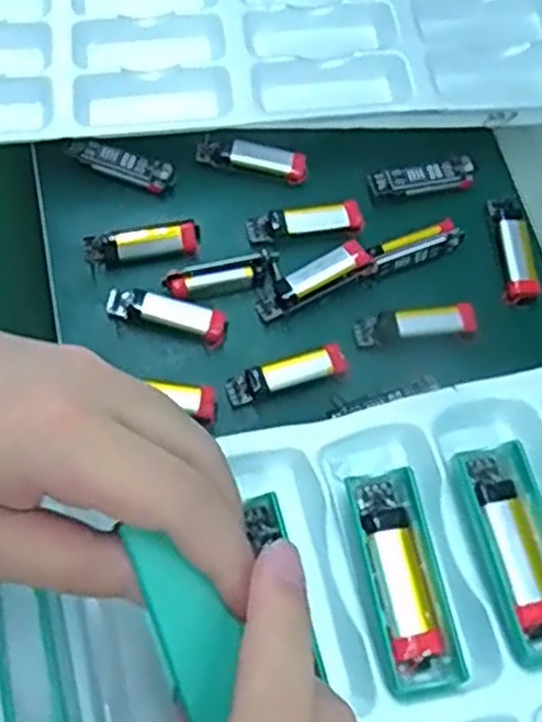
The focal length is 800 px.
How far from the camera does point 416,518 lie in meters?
0.339

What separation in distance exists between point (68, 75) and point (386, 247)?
0.218 meters

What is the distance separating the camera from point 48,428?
0.701 feet

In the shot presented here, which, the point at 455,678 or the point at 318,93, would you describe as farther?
the point at 318,93

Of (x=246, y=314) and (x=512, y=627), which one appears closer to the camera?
(x=512, y=627)

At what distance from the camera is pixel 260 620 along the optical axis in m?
0.213

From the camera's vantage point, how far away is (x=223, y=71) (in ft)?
1.567

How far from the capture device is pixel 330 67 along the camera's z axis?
1.589ft

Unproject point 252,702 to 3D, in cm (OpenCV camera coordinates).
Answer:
(-0.5, 8.0, 20.1)

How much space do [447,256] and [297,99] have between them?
0.134 meters

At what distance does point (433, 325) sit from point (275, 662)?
0.971 ft

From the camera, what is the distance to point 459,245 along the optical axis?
0.500 meters

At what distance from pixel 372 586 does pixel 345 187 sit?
0.259m

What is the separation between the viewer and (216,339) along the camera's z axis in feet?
1.501

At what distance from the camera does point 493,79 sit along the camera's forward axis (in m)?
0.496

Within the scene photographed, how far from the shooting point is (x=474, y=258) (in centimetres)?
50.1

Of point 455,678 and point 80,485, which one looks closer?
point 80,485

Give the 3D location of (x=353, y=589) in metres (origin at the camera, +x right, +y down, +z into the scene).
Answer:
(0.031, 0.089, 0.333)

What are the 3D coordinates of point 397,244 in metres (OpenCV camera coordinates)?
(0.074, -0.070, 0.480)

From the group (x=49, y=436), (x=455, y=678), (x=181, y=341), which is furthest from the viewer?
(x=181, y=341)

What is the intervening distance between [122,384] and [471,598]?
0.176m

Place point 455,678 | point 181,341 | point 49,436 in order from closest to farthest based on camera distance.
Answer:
point 49,436 < point 455,678 < point 181,341

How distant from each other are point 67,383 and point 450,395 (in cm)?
19.0
